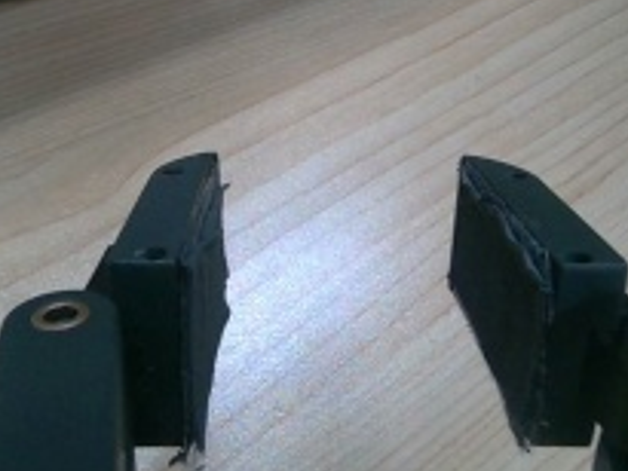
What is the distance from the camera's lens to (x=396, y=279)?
0.164 m

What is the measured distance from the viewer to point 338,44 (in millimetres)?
203

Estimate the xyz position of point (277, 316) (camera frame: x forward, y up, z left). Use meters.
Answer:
(0.152, -0.018, 0.009)

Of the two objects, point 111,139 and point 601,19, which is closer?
point 111,139

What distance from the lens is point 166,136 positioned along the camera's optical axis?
17.2 cm

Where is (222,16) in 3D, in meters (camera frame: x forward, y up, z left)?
(0.199, 0.066, 0.028)

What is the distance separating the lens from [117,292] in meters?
0.079

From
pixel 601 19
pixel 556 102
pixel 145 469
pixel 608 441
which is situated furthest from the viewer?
pixel 601 19

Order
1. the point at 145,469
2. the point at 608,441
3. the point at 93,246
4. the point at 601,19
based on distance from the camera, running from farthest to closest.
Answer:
the point at 601,19, the point at 93,246, the point at 145,469, the point at 608,441

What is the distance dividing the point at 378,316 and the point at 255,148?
5.5cm

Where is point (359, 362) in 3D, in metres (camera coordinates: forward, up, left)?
(0.151, -0.029, -0.010)

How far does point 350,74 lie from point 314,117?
22 mm

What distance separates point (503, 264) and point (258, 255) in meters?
0.079

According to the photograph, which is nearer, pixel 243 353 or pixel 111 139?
pixel 243 353

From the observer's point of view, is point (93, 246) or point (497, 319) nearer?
point (497, 319)

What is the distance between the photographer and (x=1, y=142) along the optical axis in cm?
16.0

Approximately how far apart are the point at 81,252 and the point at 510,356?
0.327ft

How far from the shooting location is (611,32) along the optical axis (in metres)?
0.237

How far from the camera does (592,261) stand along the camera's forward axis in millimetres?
78

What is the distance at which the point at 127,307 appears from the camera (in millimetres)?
80

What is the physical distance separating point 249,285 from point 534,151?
0.098 m

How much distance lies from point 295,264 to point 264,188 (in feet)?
0.075

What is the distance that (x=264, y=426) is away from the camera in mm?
139
